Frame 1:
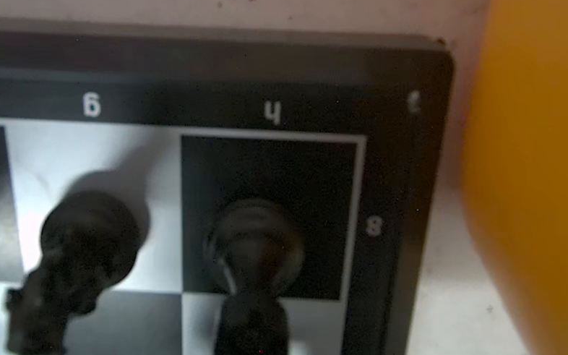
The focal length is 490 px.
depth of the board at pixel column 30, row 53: 80 mm
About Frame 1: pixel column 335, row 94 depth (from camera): 83 mm
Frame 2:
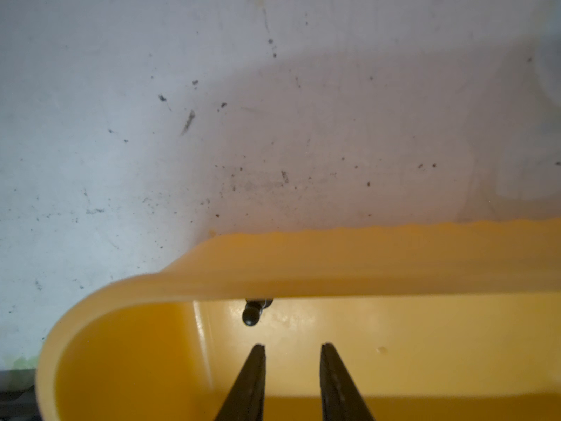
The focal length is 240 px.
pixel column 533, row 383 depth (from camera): 122 mm
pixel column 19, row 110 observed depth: 120 mm
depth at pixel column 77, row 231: 133 mm
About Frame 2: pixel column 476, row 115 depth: 97 mm
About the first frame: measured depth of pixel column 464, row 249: 114 mm
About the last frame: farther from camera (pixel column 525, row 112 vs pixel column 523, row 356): pixel column 523, row 356
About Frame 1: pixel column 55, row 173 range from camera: 87 mm
